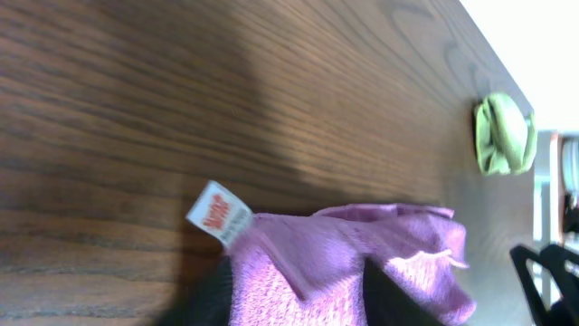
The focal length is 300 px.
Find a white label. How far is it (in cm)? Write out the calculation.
Position in the image: (220, 213)
Endpoints: (208, 232), (235, 195)
Size in pixels = √((235 - 208)² + (232 - 195)²) = 46 px
Physical size ≈ 2.2 cm
Depth = focal length · physical size / size in pixels = 300 · 2.2 / 46 = 14.3 cm
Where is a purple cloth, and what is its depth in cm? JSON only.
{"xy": [298, 254], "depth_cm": 15.4}
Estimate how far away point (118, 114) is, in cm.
11.9
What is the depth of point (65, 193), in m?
0.11
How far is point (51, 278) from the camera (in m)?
0.10
